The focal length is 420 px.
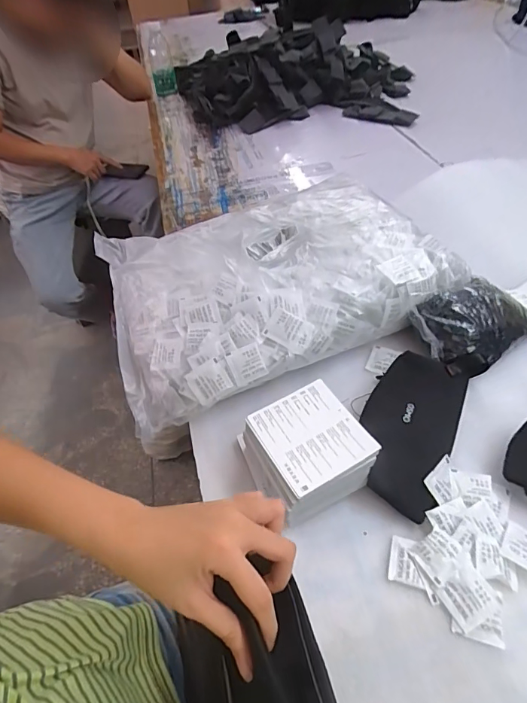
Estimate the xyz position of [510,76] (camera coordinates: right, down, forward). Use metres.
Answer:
(0.795, -0.887, 1.369)

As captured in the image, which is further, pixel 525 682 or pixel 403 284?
pixel 403 284

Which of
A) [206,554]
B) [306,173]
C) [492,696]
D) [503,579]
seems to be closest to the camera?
[206,554]

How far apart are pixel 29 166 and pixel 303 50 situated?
0.882 m

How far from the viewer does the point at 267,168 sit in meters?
0.978

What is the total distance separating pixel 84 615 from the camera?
364 millimetres

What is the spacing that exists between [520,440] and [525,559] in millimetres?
110

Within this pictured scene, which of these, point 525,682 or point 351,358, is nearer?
point 525,682

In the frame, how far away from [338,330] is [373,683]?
13.24 inches

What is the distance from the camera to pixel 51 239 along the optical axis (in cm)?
137.2

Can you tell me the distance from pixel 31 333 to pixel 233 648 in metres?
1.997

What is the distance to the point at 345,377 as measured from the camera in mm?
534

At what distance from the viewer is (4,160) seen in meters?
1.241

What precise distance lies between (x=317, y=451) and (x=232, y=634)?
166 mm

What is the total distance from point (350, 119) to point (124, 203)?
75.0 centimetres

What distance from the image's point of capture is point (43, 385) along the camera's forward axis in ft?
5.556

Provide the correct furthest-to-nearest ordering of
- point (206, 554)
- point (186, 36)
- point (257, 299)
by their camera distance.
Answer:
point (186, 36) > point (257, 299) > point (206, 554)

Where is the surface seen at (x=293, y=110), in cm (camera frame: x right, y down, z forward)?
(8.6, -69.7, 122.8)

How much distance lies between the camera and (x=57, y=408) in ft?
5.183

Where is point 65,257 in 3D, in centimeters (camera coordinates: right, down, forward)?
(-65.6, -31.3, 140.5)

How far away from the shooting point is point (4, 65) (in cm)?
108.1

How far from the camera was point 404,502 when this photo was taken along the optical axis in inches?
16.22
